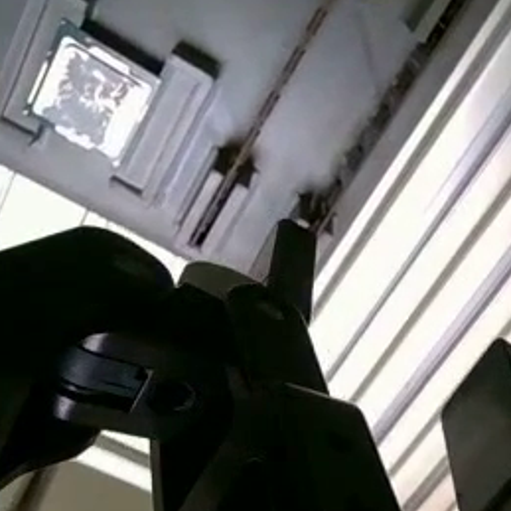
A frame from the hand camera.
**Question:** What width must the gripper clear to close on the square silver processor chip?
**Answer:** About 3.6 centimeters across.

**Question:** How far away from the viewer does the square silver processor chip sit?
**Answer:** Around 27.3 centimeters.

